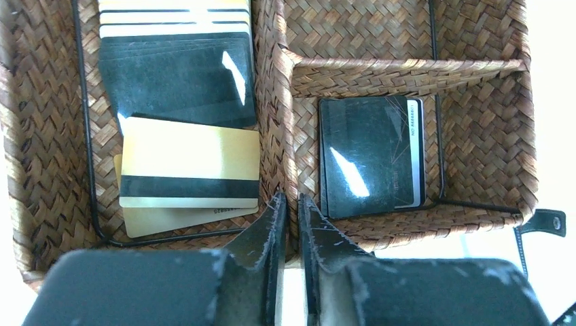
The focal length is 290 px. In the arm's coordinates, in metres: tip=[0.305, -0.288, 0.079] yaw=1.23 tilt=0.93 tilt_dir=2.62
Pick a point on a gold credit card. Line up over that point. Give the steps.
Gold credit card: pixel (147, 221)
Spot straight below the gripper: (293, 201)
Offset right in the picture ≈ -0.082 m
Offset up in the picture ≈ -0.016 m
Picture right, in the arm's axes = (cos(yaw), sin(yaw)) = (cos(1.23), sin(1.23)) = (0.334, 0.942)
Picture up, in the arm's axes = (-sin(yaw), cos(yaw)) = (-0.942, 0.334)
Move = offset right × picture right + offset up × picture up = -0.082 × (0.334, 0.942) + (-0.016) × (-0.942, 0.334) = (-0.012, -0.083) m
Target = tip + move = (0.305, -0.288) + (-0.012, -0.083) = (0.293, -0.371) m
Distance to move = √((-0.012)² + (-0.083)²) = 0.084 m
Lined up before the move (within 0.02 m)? 0.084 ≥ 0.02, so no
